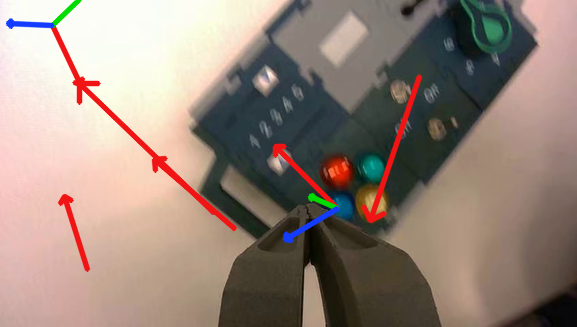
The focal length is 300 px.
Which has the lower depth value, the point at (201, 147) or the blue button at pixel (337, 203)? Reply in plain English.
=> Of the point at (201, 147) and the blue button at pixel (337, 203), the shallower in depth is the blue button at pixel (337, 203).
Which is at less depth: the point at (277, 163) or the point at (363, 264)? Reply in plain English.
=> The nearer to the camera, of the point at (277, 163) and the point at (363, 264), is the point at (363, 264).
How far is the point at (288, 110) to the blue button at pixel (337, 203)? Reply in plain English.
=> The Euclidean distance from the point at (288, 110) to the blue button at pixel (337, 203) measures 9.6 cm.
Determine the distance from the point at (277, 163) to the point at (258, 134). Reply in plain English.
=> The point at (258, 134) lies at a distance from the point at (277, 163) of about 3.1 cm.
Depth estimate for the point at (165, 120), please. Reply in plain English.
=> The distance from the camera to the point at (165, 120) is 33.4 cm.
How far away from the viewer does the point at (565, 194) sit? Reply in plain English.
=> From where the picture was taken, the point at (565, 194) is about 42.5 cm away.
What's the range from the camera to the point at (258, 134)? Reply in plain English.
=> The camera sees the point at (258, 134) at a depth of 26.6 cm.
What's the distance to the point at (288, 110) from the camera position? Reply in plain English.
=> Along the camera's viewing axis, the point at (288, 110) is 26.9 cm out.
